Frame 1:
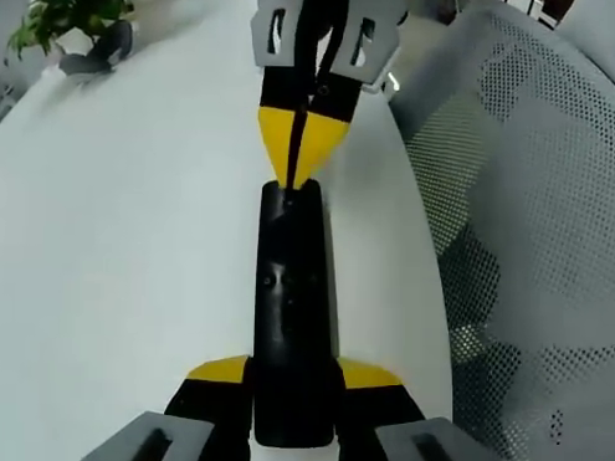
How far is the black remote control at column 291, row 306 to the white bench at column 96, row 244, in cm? Approximately 16.2 centimetres.
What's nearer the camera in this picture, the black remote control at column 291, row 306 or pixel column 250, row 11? The black remote control at column 291, row 306 is closest.
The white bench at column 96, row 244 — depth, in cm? I'd say 15.5 centimetres.
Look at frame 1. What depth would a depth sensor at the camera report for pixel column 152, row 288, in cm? 14.2 centimetres, roughly.
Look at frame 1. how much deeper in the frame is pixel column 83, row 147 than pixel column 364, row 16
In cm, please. 11.7 centimetres more distance.
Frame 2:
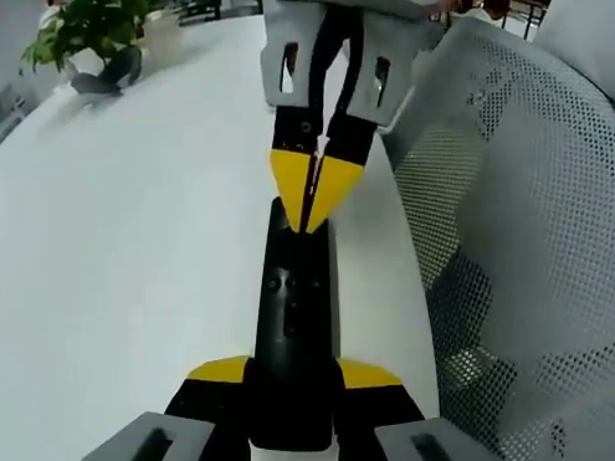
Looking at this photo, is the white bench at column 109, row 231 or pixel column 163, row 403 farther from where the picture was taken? The white bench at column 109, row 231 is deeper.
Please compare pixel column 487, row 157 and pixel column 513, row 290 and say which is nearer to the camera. That would be pixel column 513, row 290.
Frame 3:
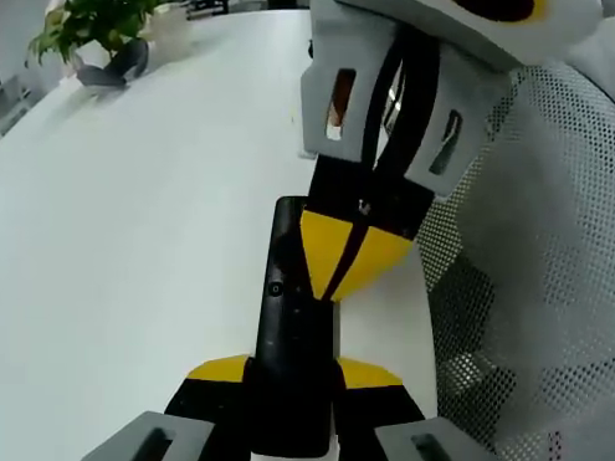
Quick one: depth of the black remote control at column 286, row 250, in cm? Its depth is about 15.5 centimetres.
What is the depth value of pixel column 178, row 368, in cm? 11.9 centimetres.
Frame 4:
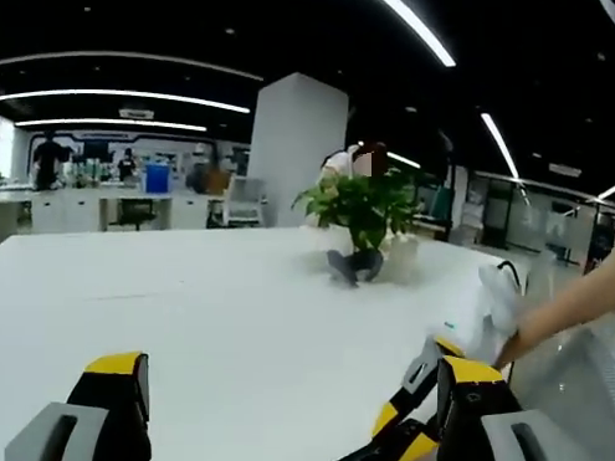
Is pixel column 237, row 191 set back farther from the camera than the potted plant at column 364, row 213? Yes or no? yes
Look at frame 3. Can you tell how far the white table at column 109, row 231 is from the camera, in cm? The white table at column 109, row 231 sits about 17.1 centimetres away.
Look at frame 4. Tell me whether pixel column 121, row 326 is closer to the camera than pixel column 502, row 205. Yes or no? yes
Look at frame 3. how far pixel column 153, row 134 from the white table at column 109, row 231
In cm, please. approx 14.0 centimetres
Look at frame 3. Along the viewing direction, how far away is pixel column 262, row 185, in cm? I'd estimate 20.2 centimetres.
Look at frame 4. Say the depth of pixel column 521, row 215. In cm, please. 387.9 centimetres.
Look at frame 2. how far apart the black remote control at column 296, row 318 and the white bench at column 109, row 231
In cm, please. The distance is about 17.3 centimetres.
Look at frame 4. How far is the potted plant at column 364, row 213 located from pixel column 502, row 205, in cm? That's roughly 510.9 centimetres.
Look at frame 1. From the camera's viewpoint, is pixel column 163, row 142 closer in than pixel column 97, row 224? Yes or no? no
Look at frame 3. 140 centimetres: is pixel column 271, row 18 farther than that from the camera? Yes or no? no
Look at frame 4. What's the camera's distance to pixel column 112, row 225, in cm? About 270.9 centimetres.
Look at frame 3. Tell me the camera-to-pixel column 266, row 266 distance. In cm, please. About 15.3 centimetres from the camera.
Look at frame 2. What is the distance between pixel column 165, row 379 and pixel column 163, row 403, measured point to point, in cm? Roughly 1.5 centimetres in a straight line.
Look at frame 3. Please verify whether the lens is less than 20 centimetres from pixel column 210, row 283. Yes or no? yes
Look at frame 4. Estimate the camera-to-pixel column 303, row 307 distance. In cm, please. Depth: 53.7 centimetres.
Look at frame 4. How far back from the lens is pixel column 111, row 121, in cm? Estimated at 352.3 centimetres.
